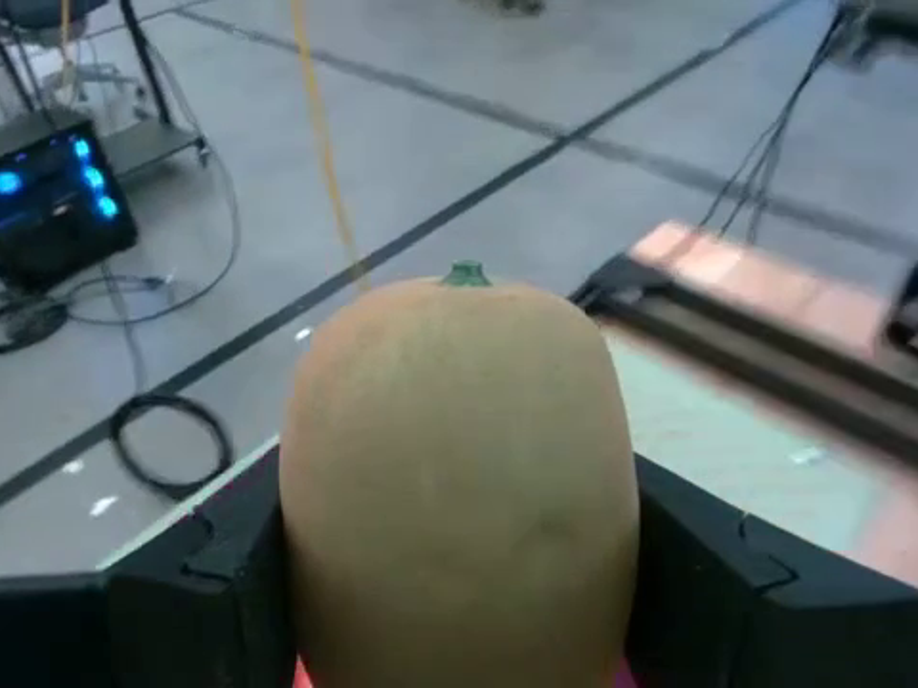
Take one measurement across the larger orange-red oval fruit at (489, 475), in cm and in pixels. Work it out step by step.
True span ≈ 4.5 cm
Edges: (282, 475), (633, 475)
Span in the image = 633 - 282 = 351 px
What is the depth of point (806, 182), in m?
2.175
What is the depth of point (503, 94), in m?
2.815
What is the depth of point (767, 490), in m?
0.411
